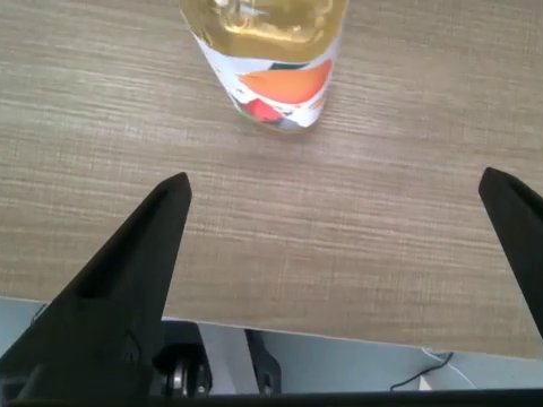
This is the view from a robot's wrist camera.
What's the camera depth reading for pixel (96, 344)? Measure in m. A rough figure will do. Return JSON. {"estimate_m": 0.07}
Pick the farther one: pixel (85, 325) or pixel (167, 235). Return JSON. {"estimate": "pixel (167, 235)"}
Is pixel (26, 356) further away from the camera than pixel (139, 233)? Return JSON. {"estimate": false}
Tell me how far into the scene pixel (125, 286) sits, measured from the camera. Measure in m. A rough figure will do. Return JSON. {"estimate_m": 0.09}
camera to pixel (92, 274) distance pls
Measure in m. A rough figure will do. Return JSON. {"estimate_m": 0.09}
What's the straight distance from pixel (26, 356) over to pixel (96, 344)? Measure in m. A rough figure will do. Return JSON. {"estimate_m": 0.01}
